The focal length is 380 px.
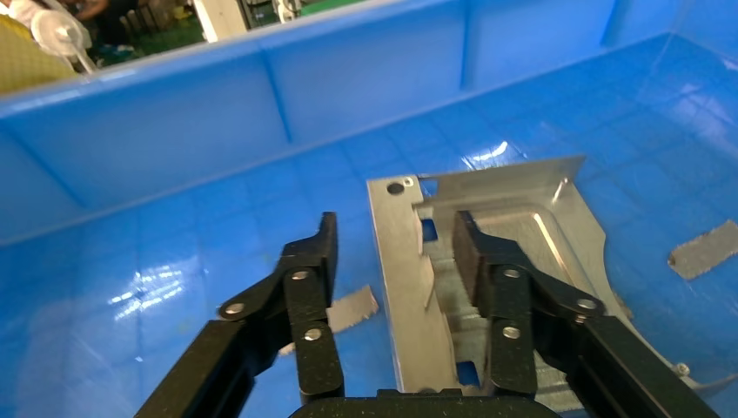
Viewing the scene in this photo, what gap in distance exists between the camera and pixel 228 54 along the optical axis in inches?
12.99
